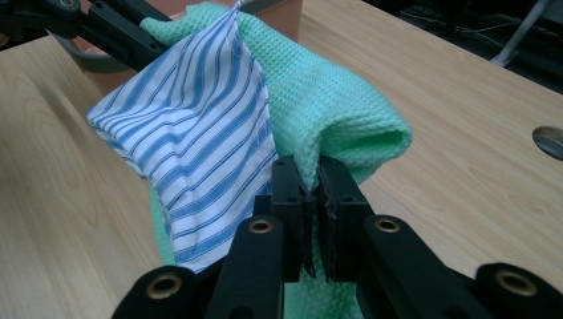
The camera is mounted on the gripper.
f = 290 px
depth of point column 205, row 45
11.6 centimeters
Depth ordering question: point column 429, row 23 in front of point column 430, row 188 relative to the camera? Return a boolean.
false
am i right that point column 64, row 53 is further from camera than point column 19, row 169
Return a boolean.
true
Estimate the camera's range to point column 295, row 243.
7.6 centimeters
Find the depth of point column 128, row 206.
25.1 centimeters
Between point column 295, row 243 and point column 128, row 206, what's the distance?
22.3 centimeters
